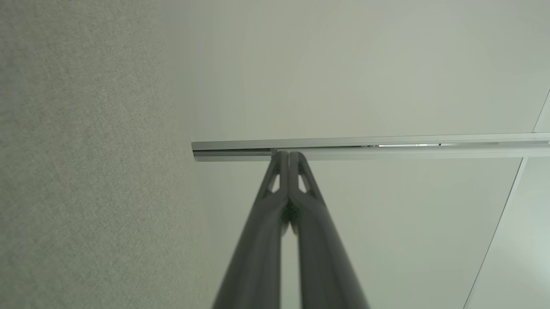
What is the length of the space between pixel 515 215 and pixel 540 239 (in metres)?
0.152

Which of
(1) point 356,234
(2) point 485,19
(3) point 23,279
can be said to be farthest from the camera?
(1) point 356,234

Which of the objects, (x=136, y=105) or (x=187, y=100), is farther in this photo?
(x=187, y=100)

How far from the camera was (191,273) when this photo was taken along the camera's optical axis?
15.93 inches

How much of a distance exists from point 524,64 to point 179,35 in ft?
2.834

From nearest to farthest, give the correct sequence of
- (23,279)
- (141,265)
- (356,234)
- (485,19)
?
(23,279) < (141,265) < (485,19) < (356,234)

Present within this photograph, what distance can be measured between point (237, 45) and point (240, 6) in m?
0.087

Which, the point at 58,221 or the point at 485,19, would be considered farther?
the point at 485,19

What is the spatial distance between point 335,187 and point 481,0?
60.6 cm

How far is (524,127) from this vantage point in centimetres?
62.7

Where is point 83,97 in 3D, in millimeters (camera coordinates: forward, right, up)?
(203, -146, 44)

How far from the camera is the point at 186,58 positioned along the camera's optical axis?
65.5 cm

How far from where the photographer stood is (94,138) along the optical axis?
0.701 feet

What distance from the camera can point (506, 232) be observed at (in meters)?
0.761

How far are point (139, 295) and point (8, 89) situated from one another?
21.4 cm

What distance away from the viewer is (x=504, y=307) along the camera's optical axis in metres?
0.905

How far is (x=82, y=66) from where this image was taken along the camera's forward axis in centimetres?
20.3

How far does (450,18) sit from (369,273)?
31.51 inches

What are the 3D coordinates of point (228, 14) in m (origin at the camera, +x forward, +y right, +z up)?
(0.599, -0.108, 0.330)

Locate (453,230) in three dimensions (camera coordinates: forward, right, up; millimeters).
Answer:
(780, 569, -242)

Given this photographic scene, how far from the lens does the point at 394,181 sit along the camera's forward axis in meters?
0.727

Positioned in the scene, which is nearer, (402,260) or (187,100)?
(187,100)

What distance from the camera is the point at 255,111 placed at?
0.714 metres
